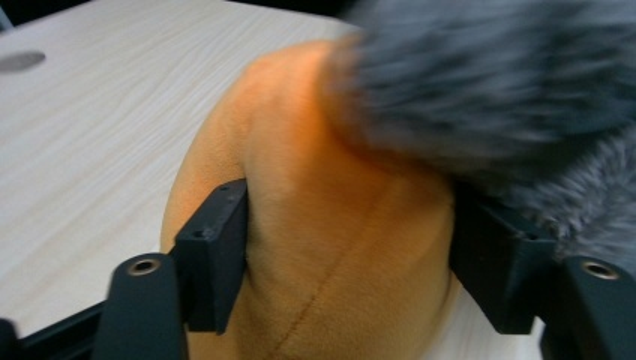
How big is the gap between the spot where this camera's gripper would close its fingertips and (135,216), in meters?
0.155

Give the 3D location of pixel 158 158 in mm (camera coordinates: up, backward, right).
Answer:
(16, -241, -119)

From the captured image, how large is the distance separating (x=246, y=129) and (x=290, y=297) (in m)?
0.045

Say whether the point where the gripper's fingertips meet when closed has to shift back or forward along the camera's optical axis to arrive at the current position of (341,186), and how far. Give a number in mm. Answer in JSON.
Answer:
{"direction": "back", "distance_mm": 36}

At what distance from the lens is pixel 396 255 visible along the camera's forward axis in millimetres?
78

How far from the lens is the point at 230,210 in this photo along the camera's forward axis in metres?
0.075

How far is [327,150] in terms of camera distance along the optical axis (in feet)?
0.254

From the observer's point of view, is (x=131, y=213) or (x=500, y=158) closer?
(x=500, y=158)

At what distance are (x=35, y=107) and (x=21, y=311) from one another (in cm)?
20.2

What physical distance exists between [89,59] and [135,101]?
113mm

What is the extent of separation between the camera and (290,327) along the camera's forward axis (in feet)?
0.265

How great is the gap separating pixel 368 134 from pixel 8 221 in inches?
9.53

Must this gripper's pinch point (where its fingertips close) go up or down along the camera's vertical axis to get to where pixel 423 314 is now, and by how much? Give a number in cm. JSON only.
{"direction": "down", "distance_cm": 2.8}

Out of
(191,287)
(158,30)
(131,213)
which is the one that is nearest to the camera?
(191,287)

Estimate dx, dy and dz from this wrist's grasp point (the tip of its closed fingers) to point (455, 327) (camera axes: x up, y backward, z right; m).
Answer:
(-0.066, -0.047, 0.058)

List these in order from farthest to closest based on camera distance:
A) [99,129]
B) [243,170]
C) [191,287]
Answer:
[99,129], [243,170], [191,287]

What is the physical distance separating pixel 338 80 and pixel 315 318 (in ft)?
0.187

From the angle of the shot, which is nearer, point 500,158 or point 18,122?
point 500,158

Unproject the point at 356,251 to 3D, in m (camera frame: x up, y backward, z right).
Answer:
(-0.017, -0.077, 0.009)

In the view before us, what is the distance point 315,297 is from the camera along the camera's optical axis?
0.259ft

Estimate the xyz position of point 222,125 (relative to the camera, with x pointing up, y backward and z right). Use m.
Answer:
(0.016, -0.093, -0.027)

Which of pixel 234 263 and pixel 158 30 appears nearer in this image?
pixel 234 263

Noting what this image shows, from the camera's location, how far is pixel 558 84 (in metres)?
0.057

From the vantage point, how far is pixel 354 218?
7.8cm

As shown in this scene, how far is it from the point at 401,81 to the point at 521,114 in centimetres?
2.3

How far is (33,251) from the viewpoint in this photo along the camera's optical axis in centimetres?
18.7

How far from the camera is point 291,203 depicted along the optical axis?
0.079 metres
